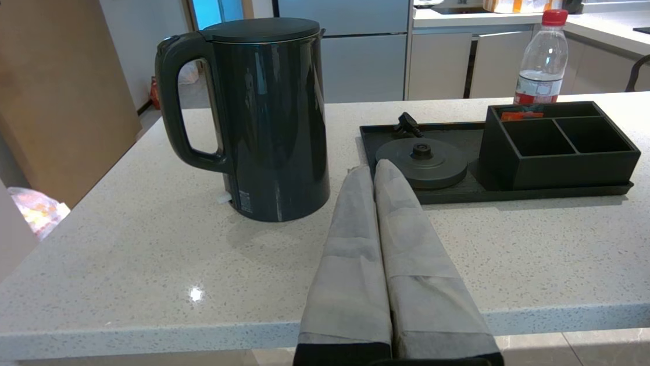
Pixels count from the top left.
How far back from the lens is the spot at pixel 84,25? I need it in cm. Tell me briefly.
I'd estimate 229cm.
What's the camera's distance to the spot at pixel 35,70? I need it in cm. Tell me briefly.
It's 186cm away.
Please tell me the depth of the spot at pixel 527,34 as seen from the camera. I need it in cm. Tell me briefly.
193cm from the camera.
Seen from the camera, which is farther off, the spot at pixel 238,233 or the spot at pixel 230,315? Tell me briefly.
The farther one is the spot at pixel 238,233.
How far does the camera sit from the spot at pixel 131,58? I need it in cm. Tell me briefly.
It's 313cm away.
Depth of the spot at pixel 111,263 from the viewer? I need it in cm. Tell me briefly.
I'd say 44cm.
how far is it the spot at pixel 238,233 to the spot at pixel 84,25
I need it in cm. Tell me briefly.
They're about 244cm apart.
